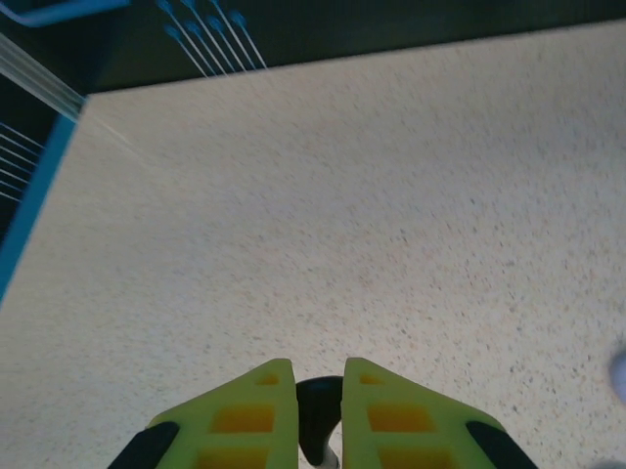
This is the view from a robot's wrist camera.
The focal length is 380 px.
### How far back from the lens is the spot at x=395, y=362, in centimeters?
36.8 centimeters

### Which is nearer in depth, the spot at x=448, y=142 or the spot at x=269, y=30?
The spot at x=448, y=142

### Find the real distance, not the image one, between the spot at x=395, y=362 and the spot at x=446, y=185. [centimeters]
19.4 centimeters

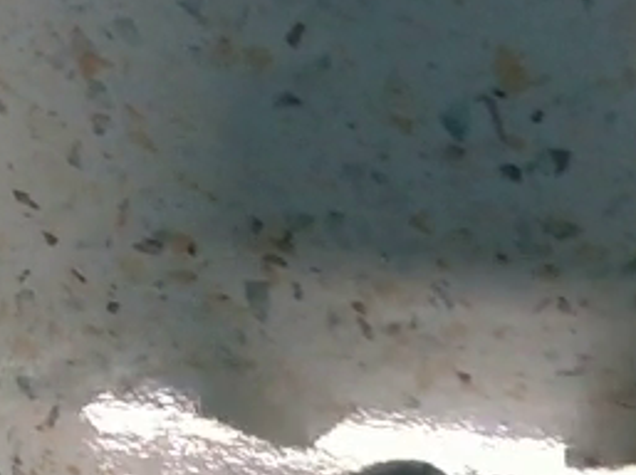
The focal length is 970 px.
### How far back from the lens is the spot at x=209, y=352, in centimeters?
10.5 centimeters

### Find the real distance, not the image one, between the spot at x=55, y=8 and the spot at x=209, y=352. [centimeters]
3.8 centimeters

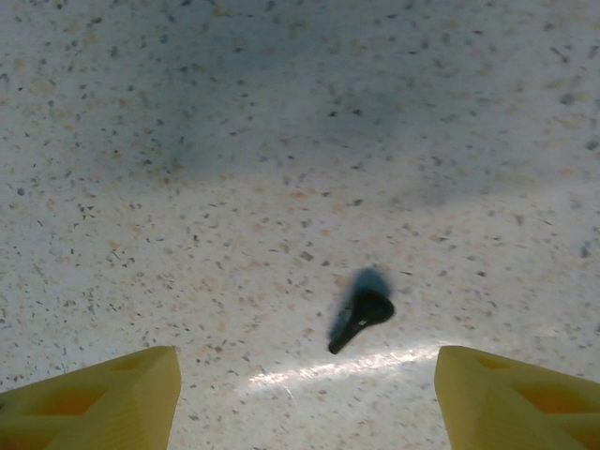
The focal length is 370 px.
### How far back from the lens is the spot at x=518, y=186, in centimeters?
12.5 centimeters

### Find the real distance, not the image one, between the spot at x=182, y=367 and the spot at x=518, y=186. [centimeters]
15.4 centimeters

